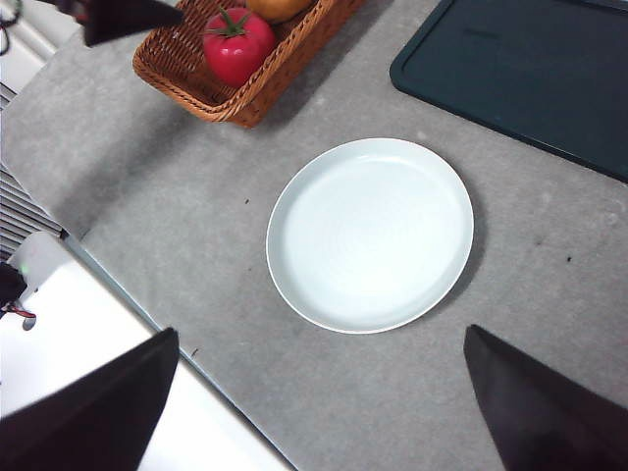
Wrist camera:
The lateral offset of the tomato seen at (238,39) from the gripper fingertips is 86 mm to the left.
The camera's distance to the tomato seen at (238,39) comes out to 462 mm.
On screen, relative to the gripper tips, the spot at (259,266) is higher.
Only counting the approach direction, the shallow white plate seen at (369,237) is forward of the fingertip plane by 264 mm.
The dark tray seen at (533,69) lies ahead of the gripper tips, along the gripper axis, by 328 mm.
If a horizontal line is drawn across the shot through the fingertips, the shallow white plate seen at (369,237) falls above it.
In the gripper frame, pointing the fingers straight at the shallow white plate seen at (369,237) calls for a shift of 42 mm to the right and 75 mm down.
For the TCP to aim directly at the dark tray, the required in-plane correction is 193 mm to the right and 66 mm up.
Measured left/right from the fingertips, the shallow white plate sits 42 mm to the right.
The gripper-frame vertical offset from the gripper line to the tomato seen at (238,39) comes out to 94 mm up.
